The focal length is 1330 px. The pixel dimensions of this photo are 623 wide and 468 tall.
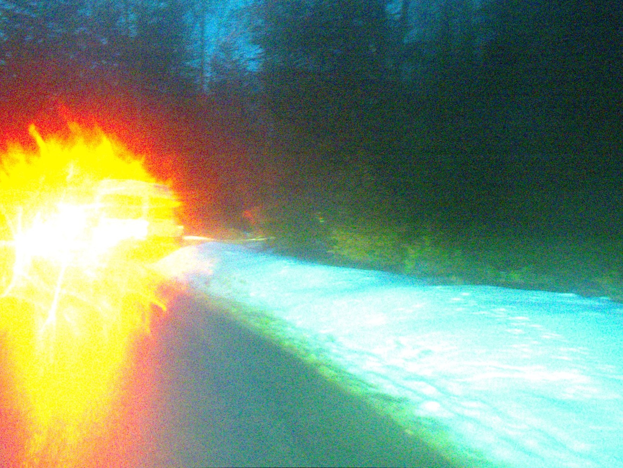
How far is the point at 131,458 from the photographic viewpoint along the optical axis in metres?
8.01

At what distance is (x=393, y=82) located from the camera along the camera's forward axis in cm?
3537

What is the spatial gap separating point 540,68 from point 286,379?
31.8 ft

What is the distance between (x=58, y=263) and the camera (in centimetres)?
2585

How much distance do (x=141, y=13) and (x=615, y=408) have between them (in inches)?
2586

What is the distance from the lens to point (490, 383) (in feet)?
36.2

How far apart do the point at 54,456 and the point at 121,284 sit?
18.2 m

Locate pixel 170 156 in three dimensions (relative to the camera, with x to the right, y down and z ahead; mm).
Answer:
(-7835, -4258, 73898)

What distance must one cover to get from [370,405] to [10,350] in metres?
5.37

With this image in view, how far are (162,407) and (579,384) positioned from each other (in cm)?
331

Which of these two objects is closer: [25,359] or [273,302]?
[25,359]

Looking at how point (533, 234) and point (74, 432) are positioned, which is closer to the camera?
point (74, 432)

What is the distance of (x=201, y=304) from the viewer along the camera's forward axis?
21.5 m

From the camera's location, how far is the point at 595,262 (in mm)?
19773

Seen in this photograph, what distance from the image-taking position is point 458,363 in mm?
12116

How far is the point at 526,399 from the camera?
33.4 ft

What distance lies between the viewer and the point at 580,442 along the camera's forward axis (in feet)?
27.9

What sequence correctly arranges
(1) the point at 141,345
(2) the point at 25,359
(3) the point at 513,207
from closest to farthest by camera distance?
(2) the point at 25,359 → (1) the point at 141,345 → (3) the point at 513,207

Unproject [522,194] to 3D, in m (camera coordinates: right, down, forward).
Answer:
(3.18, -0.59, 20.17)

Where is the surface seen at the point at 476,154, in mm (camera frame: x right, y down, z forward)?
(2536, -1215, 20549)

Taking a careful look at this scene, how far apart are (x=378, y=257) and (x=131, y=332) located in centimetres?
1070

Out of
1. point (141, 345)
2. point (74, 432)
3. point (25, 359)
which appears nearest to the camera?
point (74, 432)

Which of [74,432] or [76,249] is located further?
[76,249]
